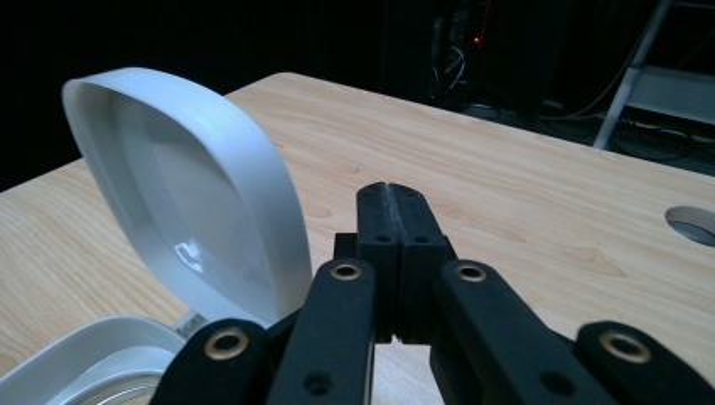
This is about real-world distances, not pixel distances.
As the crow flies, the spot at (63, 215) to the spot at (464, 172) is 0.37 meters.
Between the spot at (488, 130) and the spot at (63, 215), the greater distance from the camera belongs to the spot at (488, 130).
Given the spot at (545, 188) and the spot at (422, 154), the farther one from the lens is the spot at (422, 154).
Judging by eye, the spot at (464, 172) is 0.36 meters from the camera.
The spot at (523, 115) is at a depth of 1.44 meters.
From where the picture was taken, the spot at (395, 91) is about 1.40 meters away.
